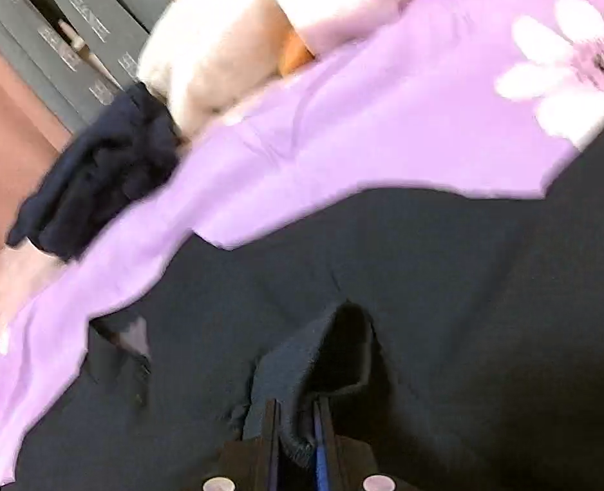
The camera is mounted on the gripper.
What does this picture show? A gripper is pinching a fold of a dark garment spread over a purple floral sheet, with a crumpled dark cloth and a pale plush-looking item nearby.
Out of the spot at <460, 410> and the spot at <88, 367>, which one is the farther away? The spot at <88, 367>.
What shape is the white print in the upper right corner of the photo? It is shaped like a flower with rounded petals.
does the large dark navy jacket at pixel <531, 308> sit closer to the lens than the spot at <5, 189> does Yes.
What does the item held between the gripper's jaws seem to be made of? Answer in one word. Fabric
